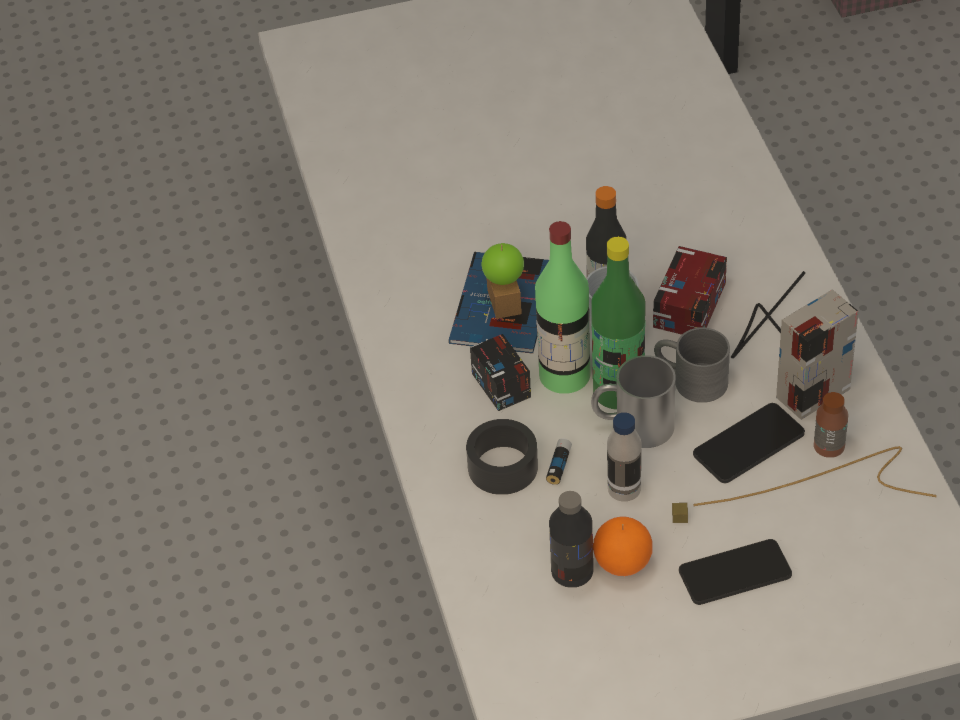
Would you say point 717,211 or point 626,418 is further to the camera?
point 717,211

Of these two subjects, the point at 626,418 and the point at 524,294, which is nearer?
the point at 626,418

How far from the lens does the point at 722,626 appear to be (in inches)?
118.54

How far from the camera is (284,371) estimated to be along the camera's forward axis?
13.699 ft

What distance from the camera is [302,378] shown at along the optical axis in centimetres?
416.2

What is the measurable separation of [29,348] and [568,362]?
4.574 ft

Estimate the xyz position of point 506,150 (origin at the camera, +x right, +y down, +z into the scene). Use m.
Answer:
(0.043, -0.341, 3.664)

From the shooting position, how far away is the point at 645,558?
3.04m

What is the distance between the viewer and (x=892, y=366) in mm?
4109

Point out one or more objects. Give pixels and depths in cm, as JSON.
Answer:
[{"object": "box", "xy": [816, 353], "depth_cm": 315.7}, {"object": "battery", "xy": [558, 461], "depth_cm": 319.0}]

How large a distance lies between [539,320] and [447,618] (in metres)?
0.46

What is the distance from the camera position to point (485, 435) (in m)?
3.21

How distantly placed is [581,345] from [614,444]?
0.689 feet

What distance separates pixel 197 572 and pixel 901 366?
132.5 centimetres

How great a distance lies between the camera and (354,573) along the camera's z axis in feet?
12.64

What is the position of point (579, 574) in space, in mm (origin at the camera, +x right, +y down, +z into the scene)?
(135, 290, 3047)

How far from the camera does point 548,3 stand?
12.834ft
